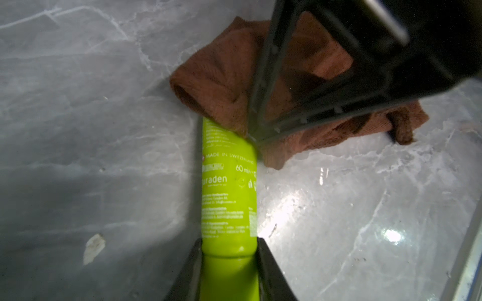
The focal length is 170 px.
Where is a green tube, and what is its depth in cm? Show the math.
Pixel: (228, 211)
Endpoints: (201, 209), (256, 209)
Size in pixels = 256 - 201 = 55 px
Real size ≈ 3.0 cm
Depth = focal length · real size / size in pixels = 170 · 3.0 / 55 = 9.3 cm
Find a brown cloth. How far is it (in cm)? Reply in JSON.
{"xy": [211, 82], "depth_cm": 10.2}
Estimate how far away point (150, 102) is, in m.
0.109
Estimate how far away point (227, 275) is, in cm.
8.1
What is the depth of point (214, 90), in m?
0.100
